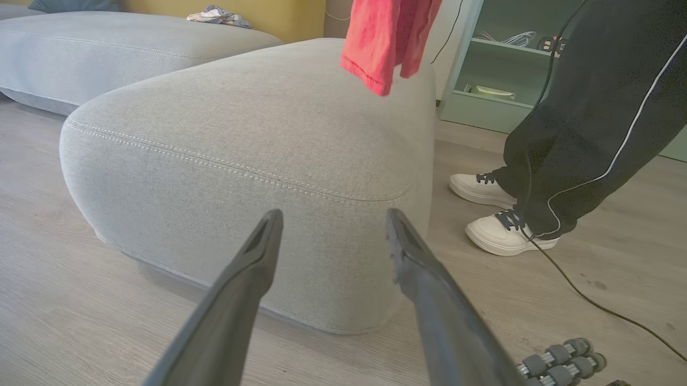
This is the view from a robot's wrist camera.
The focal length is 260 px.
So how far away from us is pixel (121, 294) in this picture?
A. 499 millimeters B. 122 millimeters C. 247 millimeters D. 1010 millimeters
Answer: A. 499 millimeters
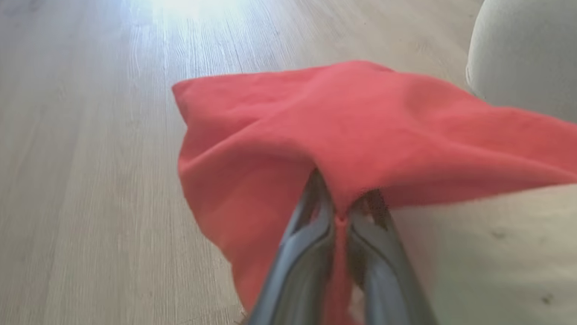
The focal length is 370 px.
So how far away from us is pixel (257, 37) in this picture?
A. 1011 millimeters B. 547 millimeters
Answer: A. 1011 millimeters
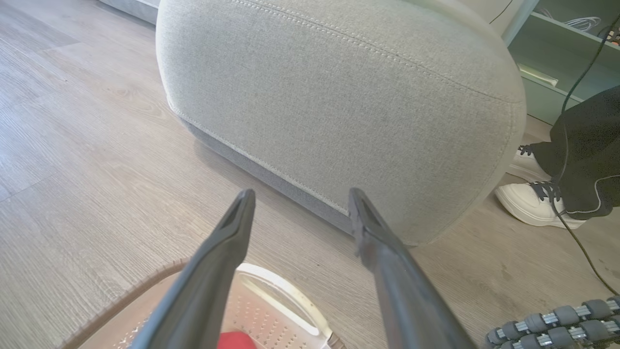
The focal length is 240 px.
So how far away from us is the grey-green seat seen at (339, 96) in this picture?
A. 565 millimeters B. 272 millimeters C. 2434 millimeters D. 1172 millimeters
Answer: B. 272 millimeters
